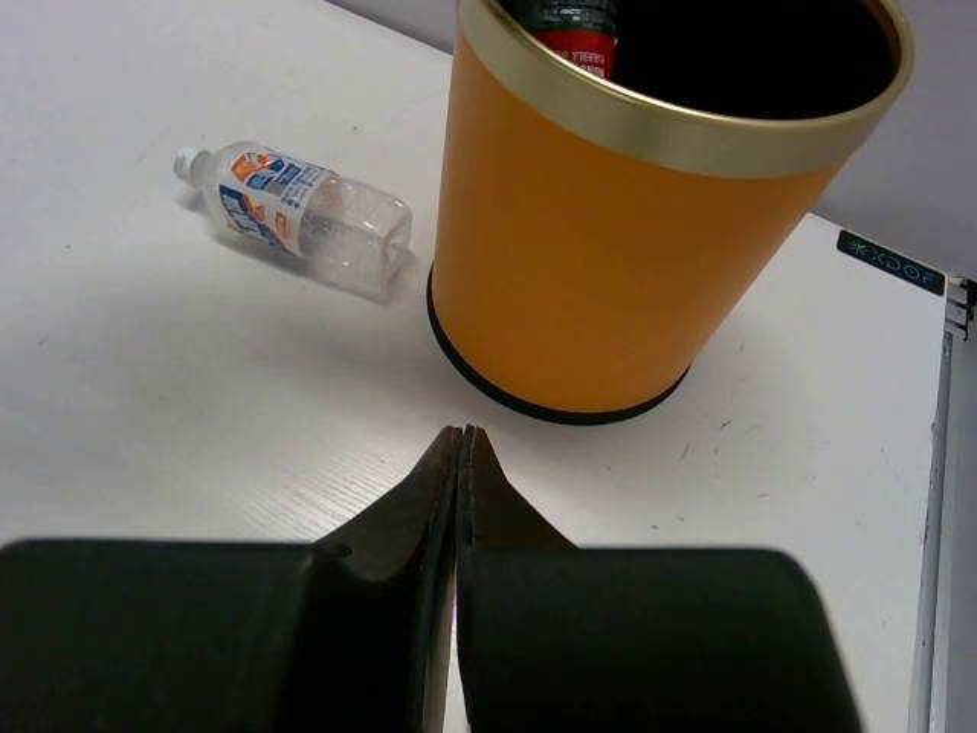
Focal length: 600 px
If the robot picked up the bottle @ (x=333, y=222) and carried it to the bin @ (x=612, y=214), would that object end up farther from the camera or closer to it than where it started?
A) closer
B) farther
A
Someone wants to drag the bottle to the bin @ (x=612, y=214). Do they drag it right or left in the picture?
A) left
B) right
B
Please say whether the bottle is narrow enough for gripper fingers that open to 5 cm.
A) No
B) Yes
A
